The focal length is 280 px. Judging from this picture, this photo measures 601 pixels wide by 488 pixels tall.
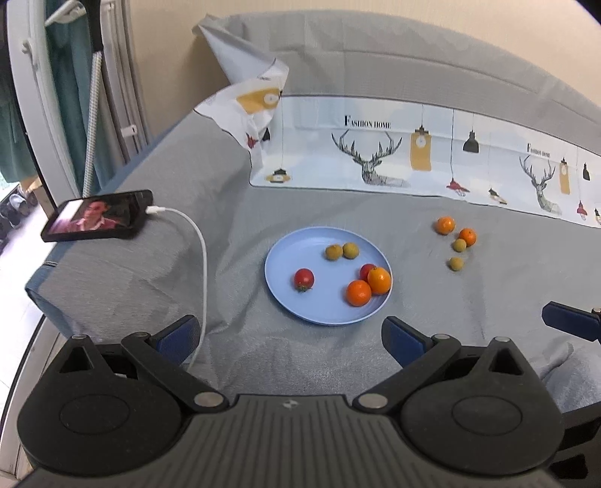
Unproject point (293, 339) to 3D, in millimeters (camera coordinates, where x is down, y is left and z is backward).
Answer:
(114, -1, -345)

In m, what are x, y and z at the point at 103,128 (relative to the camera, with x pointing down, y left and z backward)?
(-0.374, 0.579, -0.647)

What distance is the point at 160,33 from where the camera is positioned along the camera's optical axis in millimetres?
653

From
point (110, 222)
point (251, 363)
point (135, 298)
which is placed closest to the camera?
point (135, 298)

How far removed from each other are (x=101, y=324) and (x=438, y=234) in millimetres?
575

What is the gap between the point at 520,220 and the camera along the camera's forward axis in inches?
21.81

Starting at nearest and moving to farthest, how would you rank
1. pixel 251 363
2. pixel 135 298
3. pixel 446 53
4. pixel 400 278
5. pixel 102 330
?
pixel 102 330, pixel 135 298, pixel 251 363, pixel 400 278, pixel 446 53

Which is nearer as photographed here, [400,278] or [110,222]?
[110,222]

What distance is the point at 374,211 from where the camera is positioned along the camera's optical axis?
56.3 centimetres

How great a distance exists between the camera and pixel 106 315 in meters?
0.208

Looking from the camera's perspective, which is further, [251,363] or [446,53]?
[446,53]

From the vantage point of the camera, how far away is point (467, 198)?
61.3 cm

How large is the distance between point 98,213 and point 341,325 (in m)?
0.343

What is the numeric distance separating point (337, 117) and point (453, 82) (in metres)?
0.354

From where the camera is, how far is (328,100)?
63.7cm

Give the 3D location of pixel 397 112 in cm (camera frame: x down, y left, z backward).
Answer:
(-36.5, -27.5, -63.2)

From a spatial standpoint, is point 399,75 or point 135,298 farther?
point 399,75

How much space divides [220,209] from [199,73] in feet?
2.117

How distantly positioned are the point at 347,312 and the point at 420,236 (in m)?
0.248

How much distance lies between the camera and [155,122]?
894 mm

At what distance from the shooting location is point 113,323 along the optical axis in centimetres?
20.9

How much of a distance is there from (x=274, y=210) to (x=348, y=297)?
250mm

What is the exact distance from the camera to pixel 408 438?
1.79 inches
